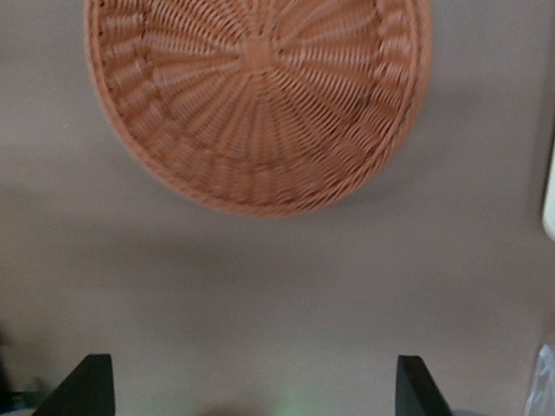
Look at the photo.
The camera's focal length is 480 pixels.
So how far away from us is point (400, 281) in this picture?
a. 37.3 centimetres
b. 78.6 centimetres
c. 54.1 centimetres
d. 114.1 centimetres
c
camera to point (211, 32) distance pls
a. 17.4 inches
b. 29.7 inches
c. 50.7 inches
a
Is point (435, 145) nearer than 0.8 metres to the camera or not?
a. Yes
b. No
a
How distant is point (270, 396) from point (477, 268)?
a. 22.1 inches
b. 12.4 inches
b
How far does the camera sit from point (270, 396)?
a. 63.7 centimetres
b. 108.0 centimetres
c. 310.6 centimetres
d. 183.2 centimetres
a
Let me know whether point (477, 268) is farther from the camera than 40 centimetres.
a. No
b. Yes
b
